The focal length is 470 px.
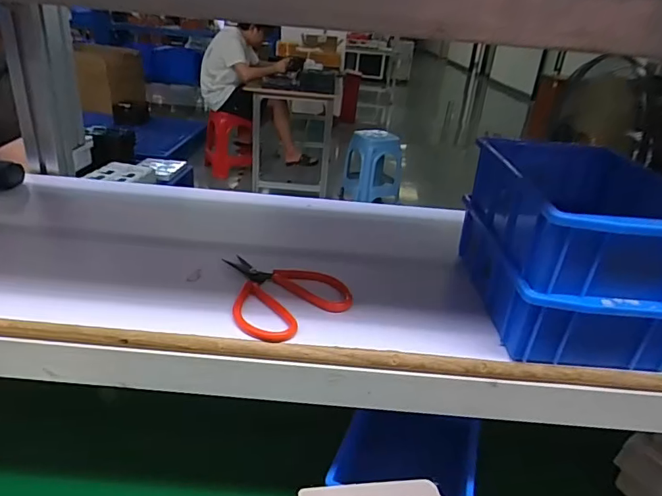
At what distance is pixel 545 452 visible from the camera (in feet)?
1.86

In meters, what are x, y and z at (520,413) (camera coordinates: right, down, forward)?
(0.231, 0.202, 0.578)

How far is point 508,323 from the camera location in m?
0.36

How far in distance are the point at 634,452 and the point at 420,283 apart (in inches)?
11.22

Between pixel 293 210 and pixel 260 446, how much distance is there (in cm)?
37.0

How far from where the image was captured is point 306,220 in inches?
26.22

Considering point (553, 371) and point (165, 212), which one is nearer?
point (553, 371)

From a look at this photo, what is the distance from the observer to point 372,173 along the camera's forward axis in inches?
114.64

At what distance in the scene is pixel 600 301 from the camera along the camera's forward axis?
0.32 meters

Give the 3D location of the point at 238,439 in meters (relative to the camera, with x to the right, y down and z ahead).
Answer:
(-0.145, 0.301, 0.743)

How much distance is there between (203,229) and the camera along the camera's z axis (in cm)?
69.2

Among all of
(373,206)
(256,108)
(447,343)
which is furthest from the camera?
(256,108)

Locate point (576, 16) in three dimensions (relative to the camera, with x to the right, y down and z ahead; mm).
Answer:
(128, -121, 246)

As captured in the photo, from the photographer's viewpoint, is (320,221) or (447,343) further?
(320,221)

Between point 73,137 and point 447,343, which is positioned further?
point 73,137

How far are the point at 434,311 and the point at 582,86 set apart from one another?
0.80 meters

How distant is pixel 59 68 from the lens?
0.60 metres

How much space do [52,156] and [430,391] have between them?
0.58 m

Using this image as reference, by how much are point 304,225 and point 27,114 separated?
1.223ft

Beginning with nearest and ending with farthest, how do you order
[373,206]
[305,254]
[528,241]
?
[528,241] → [373,206] → [305,254]

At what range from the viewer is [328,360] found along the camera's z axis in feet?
1.15

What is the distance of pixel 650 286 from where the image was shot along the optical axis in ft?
1.04

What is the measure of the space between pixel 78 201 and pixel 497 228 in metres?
0.52
